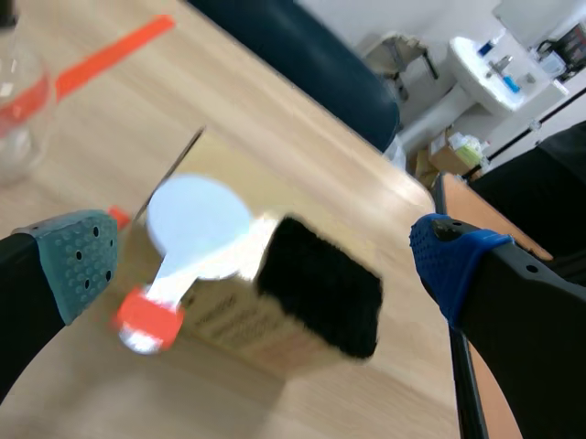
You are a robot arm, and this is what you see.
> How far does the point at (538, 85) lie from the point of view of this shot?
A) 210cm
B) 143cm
A
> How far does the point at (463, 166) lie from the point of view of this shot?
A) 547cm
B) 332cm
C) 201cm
C
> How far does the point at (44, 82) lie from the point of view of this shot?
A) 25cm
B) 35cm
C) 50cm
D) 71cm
A
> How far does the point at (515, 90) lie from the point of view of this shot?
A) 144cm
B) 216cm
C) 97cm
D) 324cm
B
